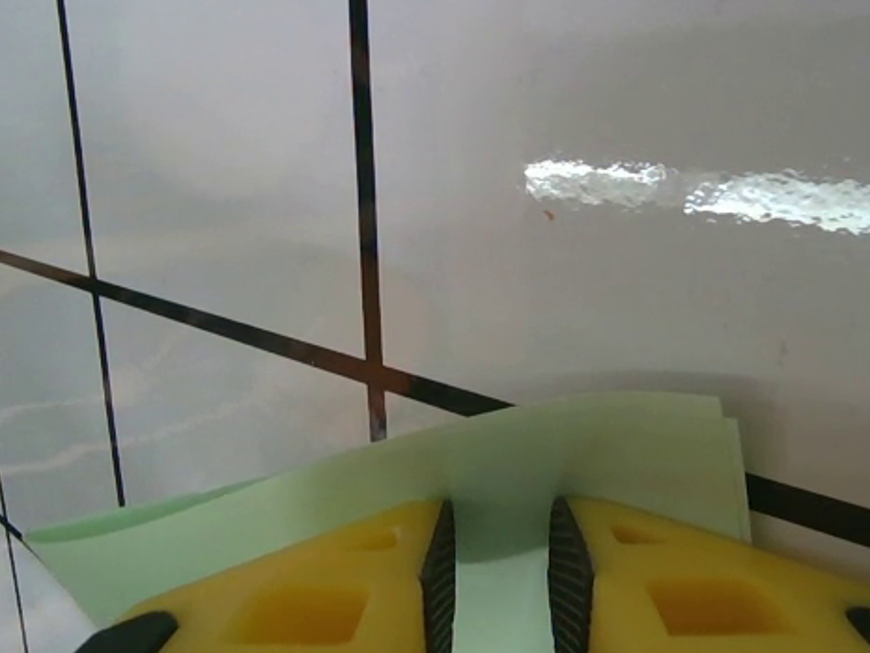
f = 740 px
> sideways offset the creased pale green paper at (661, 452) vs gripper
1.7 cm to the right
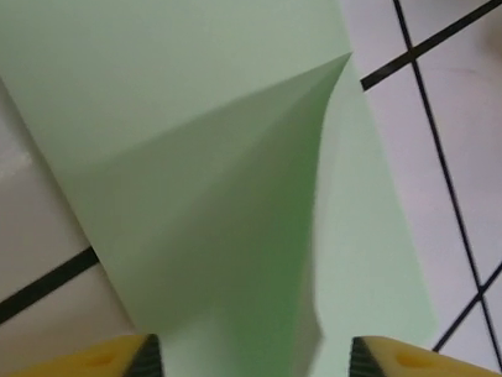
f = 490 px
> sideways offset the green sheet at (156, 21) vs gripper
2.3 cm to the left
